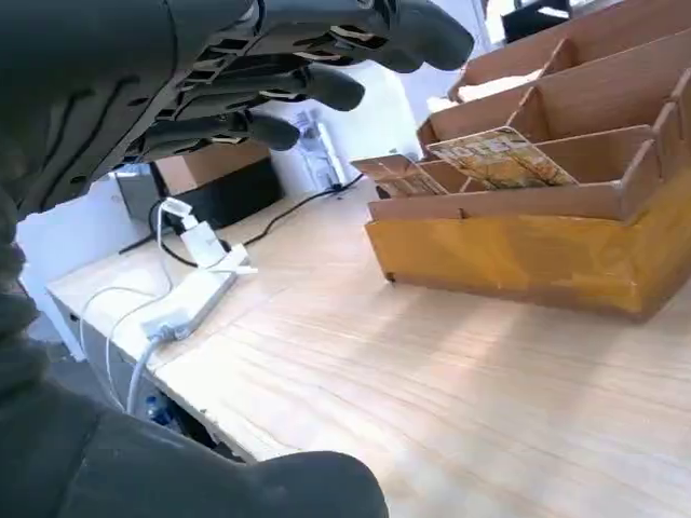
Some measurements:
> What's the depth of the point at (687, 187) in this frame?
23.6 centimeters.
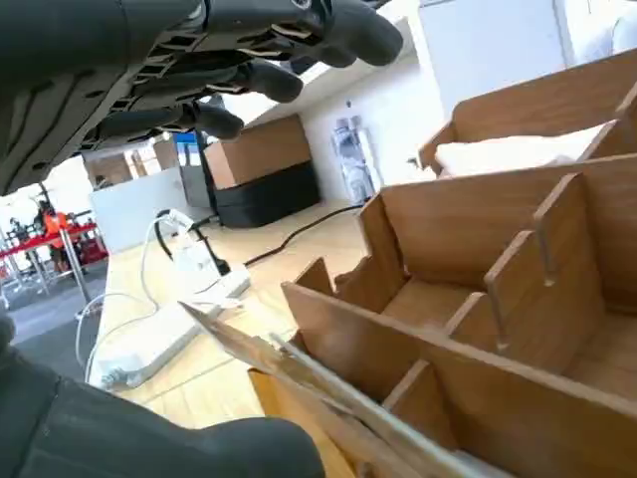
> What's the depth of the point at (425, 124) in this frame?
75.3 centimeters.
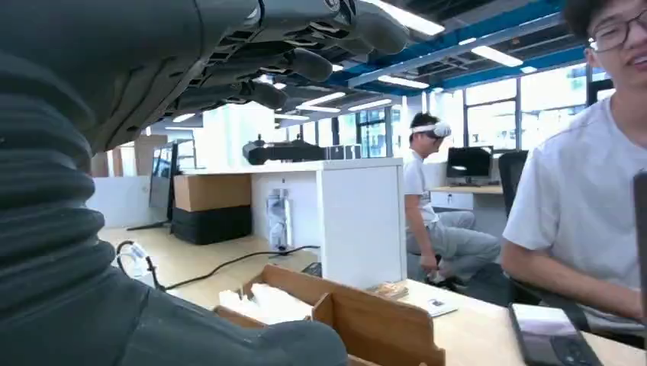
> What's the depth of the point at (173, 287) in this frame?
70.3 centimeters.
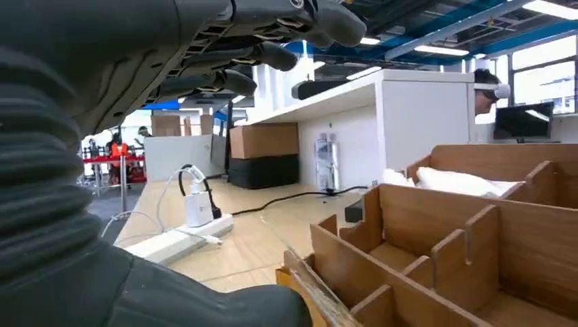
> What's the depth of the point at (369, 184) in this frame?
79.4 centimeters.
